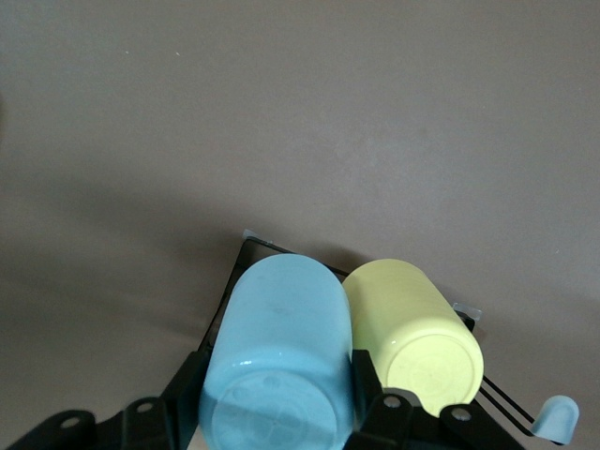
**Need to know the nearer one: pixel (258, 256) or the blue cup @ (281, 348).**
The blue cup @ (281, 348), it seems.

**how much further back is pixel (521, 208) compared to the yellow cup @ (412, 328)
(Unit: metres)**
by 0.159 meters

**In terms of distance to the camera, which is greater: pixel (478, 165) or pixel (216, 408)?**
Pixel (478, 165), by depth.

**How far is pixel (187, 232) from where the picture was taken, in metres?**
Depth: 0.319 meters.

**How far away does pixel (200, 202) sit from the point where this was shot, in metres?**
Around 0.317 meters.

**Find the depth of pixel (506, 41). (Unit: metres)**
Looks like 0.320 meters.

